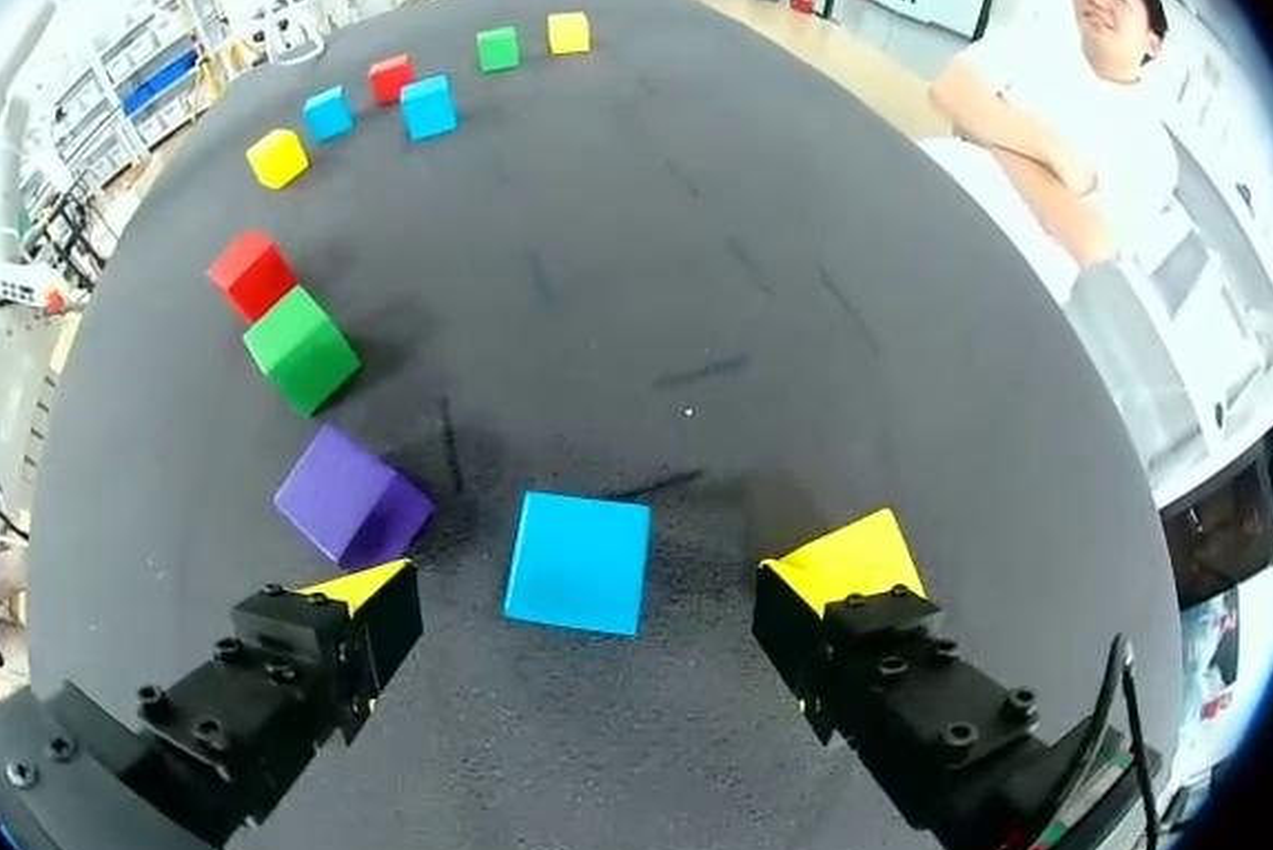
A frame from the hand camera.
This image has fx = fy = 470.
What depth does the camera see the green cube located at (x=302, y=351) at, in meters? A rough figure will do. 0.13 meters
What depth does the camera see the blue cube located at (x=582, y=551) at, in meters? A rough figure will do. 0.10 meters
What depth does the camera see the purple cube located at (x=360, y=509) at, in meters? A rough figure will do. 0.10 meters
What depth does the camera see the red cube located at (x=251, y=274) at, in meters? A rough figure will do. 0.15 meters
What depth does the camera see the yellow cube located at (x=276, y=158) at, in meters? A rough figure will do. 0.22 meters
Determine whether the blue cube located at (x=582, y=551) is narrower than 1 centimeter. no
